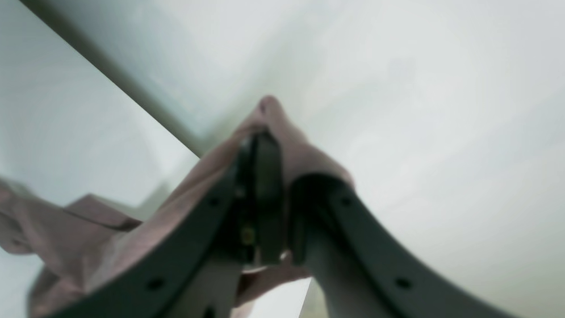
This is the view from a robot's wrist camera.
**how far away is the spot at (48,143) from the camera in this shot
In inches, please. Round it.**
21 in

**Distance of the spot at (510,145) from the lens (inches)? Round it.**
21 in

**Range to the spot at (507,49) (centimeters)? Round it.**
45 cm

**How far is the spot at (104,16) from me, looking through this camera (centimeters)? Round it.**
62 cm

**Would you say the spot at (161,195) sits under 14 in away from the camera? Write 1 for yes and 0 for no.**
0

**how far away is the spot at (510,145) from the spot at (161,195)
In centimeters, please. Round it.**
64 cm

